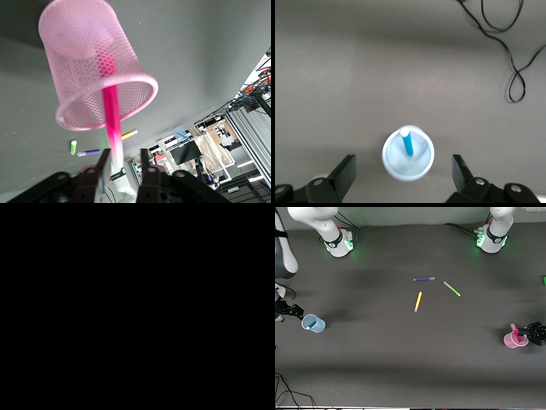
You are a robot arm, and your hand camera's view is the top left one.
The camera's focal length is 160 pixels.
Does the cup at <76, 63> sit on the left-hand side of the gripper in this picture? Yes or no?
Yes
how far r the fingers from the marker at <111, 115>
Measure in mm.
62
